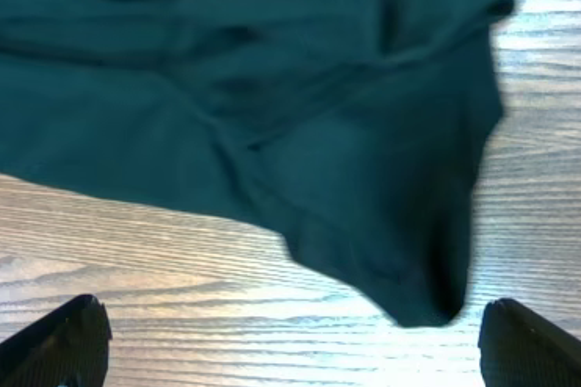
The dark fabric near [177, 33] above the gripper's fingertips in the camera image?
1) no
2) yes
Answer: 2
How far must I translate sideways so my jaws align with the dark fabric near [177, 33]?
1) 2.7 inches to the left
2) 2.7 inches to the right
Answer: 1
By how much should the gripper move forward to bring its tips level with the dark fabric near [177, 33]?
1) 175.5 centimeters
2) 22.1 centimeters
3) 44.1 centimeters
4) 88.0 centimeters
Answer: 2
